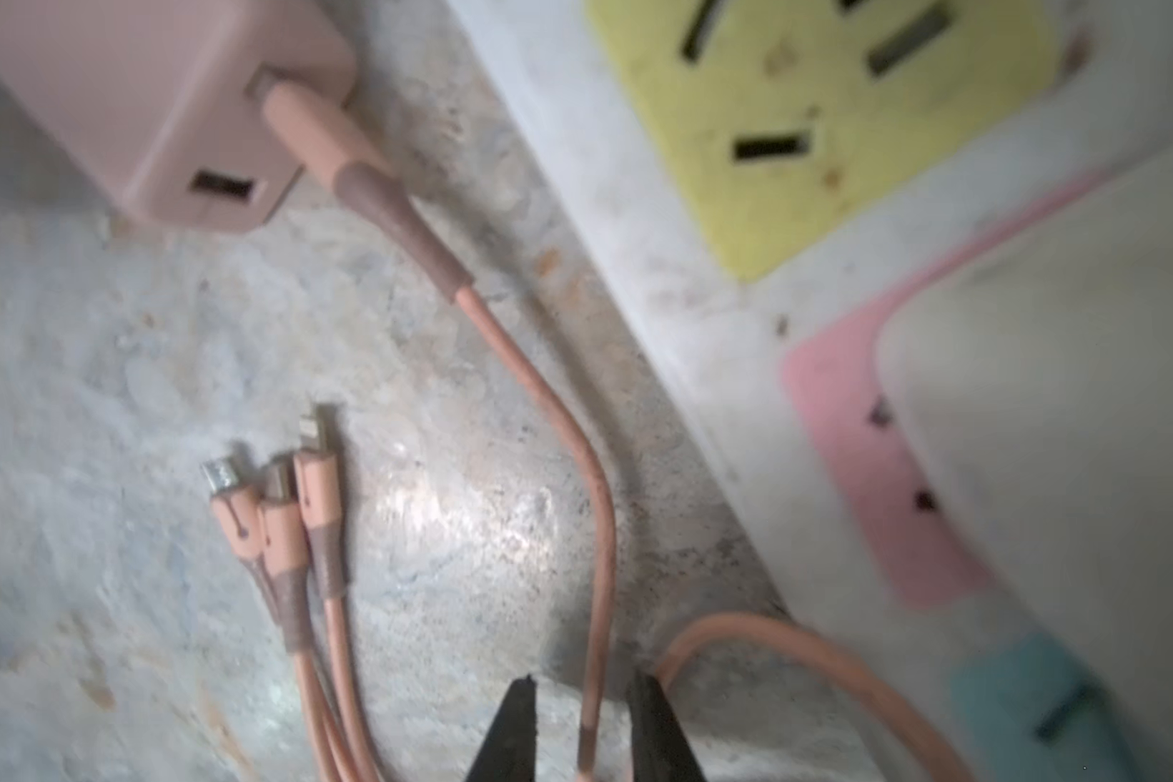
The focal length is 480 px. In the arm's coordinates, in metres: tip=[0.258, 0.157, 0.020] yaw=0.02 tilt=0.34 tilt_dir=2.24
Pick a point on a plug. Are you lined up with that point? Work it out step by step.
Plug: at (129, 56)
Where the gripper would land: (581, 691)
Gap right in the picture ≈ -0.063 m
Gap up in the picture ≈ 0.104 m
Picture right, in the arm's axes = (cos(yaw), sin(yaw)) = (cos(0.02), sin(0.02)) = (1.000, 0.020)
Picture up, in the arm's axes = (-sin(yaw), cos(yaw)) = (-0.020, 1.000)
Move = gap right · picture right + gap up · picture up = -0.063 · (1.000, 0.020) + 0.104 · (-0.020, 1.000) = (-0.065, 0.103) m
Target = tip + move = (0.258, 0.157) + (-0.065, 0.103) = (0.193, 0.260) m
Distance to move = √((-0.065)² + 0.103²) = 0.122 m
Lined up (within 0.02 m)? 0.122 ≥ 0.02, so no
